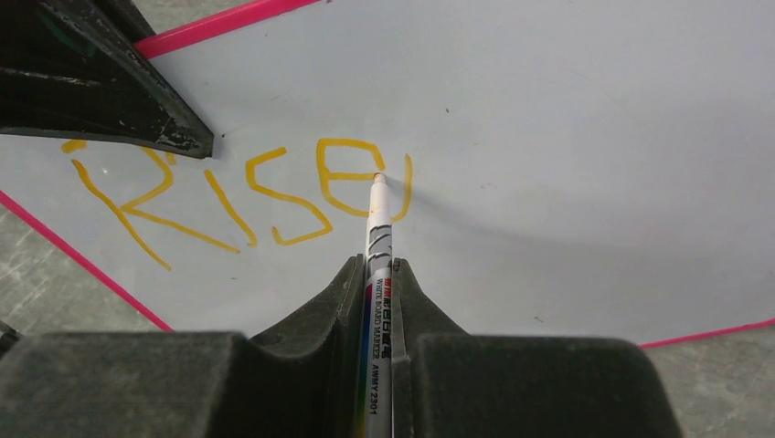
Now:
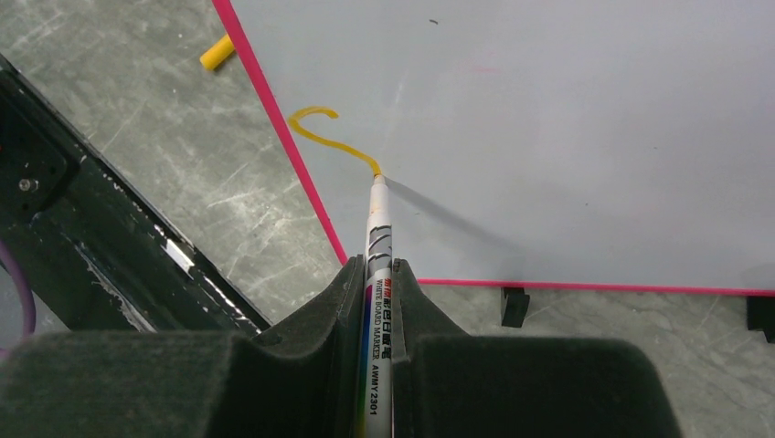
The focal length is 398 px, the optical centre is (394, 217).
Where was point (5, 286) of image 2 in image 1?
out of view
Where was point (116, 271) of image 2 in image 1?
out of view
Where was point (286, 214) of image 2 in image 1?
hidden
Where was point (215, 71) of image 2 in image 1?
hidden
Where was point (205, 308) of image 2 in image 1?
out of view
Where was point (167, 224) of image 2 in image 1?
hidden
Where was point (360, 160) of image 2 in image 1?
hidden
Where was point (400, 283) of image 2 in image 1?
on the gripper
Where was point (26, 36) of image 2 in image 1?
[21, 303]
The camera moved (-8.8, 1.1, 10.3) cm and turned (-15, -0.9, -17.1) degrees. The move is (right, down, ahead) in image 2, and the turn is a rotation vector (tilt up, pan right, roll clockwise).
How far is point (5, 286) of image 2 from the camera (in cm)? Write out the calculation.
In image 1: out of view, so can't triangulate
Estimated depth ≈ 33.7 cm
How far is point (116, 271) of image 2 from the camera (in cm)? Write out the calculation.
In image 1: out of view, so can't triangulate
Estimated depth ≈ 32.0 cm
